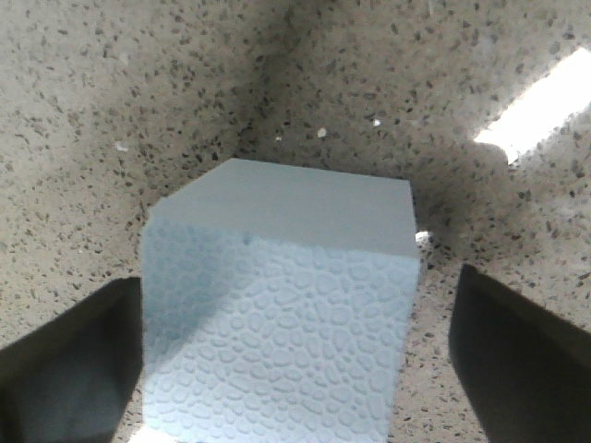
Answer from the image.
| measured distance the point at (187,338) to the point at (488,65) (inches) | 4.3 |
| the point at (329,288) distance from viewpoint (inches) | 3.6 |
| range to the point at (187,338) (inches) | 4.1 |
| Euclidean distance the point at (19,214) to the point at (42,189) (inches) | 0.6 |
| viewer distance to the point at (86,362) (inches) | 3.2 |
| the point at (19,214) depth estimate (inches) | 6.9 |
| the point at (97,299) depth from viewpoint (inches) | 3.6 |
